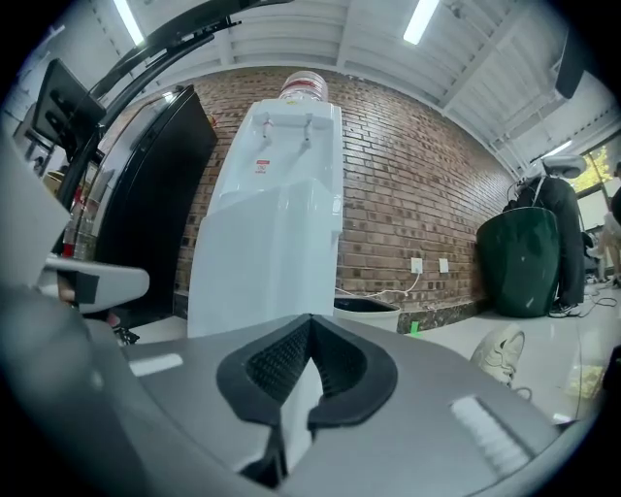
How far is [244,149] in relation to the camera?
1.069ft

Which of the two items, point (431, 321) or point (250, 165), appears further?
point (431, 321)

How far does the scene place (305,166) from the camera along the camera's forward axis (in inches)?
13.38

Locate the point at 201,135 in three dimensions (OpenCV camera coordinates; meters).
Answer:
(-0.571, -0.569, 0.548)

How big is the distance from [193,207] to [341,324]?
89.0 cm

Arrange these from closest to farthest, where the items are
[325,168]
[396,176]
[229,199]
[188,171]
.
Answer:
[229,199]
[325,168]
[188,171]
[396,176]

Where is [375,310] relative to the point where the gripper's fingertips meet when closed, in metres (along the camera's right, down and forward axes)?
(0.230, 0.172, 0.349)

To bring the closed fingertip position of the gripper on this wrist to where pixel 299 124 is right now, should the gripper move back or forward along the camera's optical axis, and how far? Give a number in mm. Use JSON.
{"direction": "forward", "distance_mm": 250}

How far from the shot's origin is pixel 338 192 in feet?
0.985

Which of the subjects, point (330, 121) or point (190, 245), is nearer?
point (330, 121)

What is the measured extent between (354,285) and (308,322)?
0.621 meters

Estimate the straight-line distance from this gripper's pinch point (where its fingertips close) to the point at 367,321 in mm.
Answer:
268

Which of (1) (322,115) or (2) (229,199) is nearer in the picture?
(2) (229,199)

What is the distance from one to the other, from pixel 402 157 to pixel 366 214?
0.584 m

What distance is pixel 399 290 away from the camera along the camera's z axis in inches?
26.84

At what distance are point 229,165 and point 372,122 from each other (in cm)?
115.7

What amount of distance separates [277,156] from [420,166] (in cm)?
109.2

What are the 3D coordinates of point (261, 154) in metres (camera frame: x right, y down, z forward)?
(-0.131, -0.237, 0.341)

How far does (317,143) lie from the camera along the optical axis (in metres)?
0.354

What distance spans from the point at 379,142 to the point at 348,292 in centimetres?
101.0

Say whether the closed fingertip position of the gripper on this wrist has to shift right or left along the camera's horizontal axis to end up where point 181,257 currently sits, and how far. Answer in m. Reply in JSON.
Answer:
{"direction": "left", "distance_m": 0.644}

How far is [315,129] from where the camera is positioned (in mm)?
358

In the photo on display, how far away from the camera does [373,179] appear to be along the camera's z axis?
780mm

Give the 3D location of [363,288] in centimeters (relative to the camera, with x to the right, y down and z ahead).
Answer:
(25.2, 21.2, 66.7)

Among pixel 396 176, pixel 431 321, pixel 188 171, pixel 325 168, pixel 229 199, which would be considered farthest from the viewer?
pixel 396 176

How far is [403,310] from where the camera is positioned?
0.665 metres

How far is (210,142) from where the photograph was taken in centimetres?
63.8
